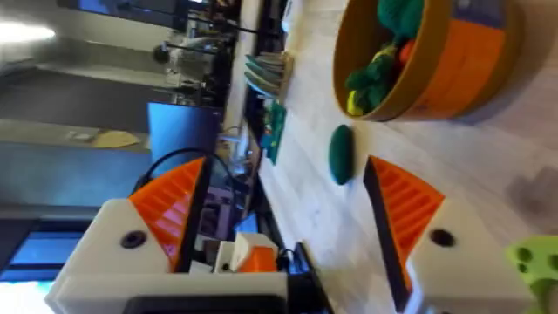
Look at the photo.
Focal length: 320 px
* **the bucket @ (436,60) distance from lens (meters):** 0.216
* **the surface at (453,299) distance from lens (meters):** 0.094
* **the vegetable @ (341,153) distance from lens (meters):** 0.463
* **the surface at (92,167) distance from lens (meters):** 3.210
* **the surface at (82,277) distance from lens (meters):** 0.114
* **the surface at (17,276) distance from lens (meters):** 2.720
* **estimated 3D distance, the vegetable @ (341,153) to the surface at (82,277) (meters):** 0.385
